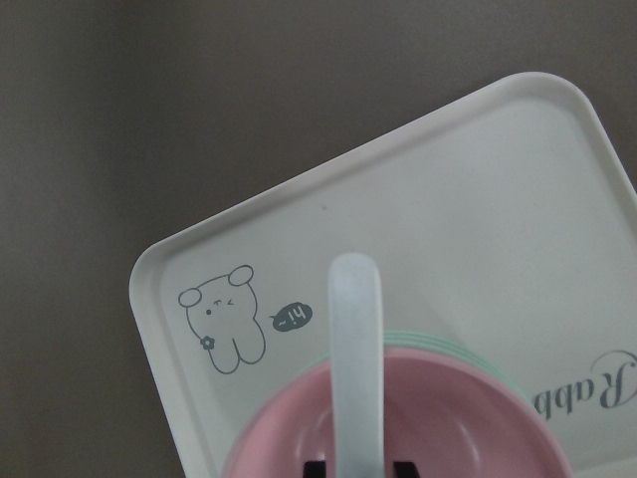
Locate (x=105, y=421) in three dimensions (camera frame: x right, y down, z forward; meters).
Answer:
(-0.155, 0.133, 0.332)

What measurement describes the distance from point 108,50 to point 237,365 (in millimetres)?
252

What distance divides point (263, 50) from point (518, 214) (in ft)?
0.637

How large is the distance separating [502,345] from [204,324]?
0.188m

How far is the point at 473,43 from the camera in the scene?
271 mm

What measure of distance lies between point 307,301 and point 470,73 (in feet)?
0.555

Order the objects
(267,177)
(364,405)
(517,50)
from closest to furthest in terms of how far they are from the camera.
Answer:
(364,405) < (517,50) < (267,177)

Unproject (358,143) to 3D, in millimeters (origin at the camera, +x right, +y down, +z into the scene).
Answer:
(24, -59, 288)

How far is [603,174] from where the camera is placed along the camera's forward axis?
0.812 ft

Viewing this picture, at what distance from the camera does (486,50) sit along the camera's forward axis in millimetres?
269

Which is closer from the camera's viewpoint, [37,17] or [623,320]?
[623,320]

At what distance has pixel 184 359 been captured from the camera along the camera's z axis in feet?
1.034

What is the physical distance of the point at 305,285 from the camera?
0.961 ft

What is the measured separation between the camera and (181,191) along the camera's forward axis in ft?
1.057

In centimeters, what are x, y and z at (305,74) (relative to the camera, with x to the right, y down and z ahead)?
(-1.0, -10.6, 30.0)

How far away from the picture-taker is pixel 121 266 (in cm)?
33.4

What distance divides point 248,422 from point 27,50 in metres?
0.338

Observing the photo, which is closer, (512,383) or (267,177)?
(512,383)

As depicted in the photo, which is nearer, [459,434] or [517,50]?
[459,434]

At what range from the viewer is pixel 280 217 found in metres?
0.299

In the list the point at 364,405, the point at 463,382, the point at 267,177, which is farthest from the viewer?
the point at 267,177

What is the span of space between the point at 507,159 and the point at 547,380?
0.408 feet

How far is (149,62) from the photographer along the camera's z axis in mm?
335
